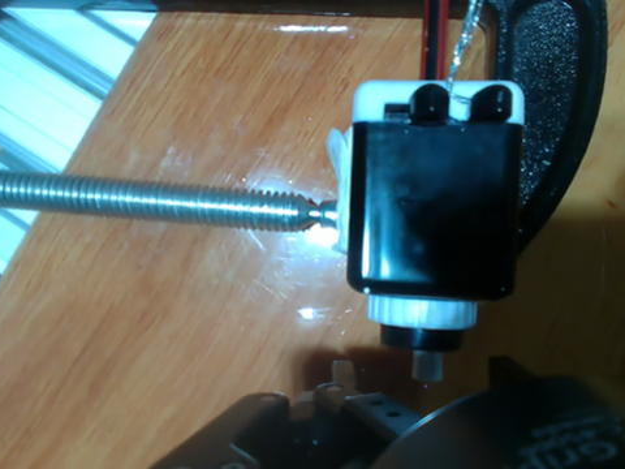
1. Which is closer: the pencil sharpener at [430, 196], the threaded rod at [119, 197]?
the pencil sharpener
